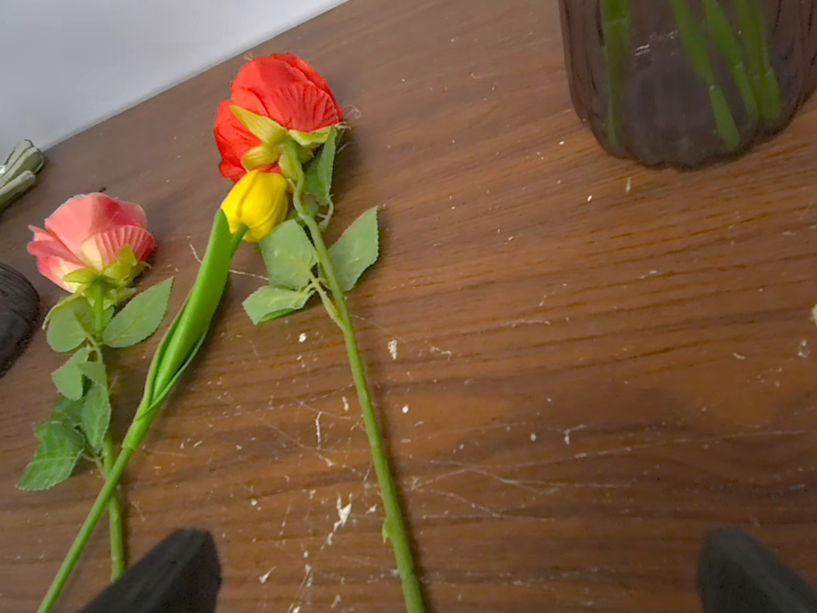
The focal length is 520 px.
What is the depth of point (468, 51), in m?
0.357
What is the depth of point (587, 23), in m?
0.202
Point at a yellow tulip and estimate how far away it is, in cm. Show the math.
Position in the image: (252, 208)
Endpoints: (230, 231), (283, 177)
Apparent size = sqrt((283 - 230)^2 + (231 - 177)^2) = 76 px
Actual size: about 4.5 cm
Distance = focal length * actual size / apparent size = 520 * 4.5 / 76 = 30.8 cm
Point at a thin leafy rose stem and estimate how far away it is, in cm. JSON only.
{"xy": [397, 536], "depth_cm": 19.6}
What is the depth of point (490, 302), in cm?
23.7
